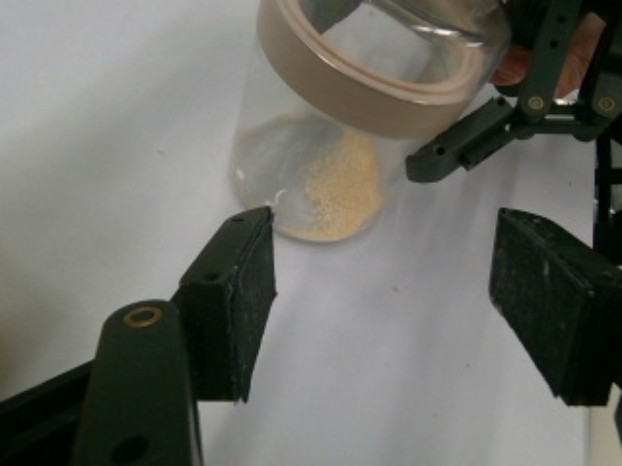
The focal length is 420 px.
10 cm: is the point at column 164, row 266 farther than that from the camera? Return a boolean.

true

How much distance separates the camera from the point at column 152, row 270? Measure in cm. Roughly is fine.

17 cm.

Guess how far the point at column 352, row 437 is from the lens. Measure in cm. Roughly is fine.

Roughly 16 cm.

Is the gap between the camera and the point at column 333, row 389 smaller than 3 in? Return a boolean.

false

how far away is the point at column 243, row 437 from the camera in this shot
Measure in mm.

I'd estimate 153 mm.

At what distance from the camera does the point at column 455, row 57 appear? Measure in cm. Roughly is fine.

13 cm or so.

